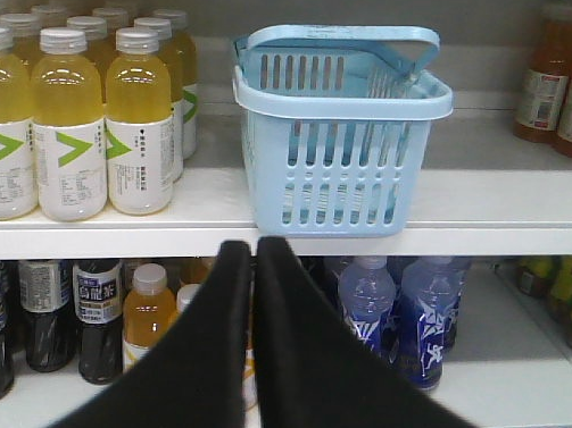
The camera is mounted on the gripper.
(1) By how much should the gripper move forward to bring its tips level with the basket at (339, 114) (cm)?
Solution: Around 35.0cm to go.
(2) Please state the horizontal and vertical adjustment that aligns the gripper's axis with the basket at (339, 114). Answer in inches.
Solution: Move 3.1in right and 3.3in down.
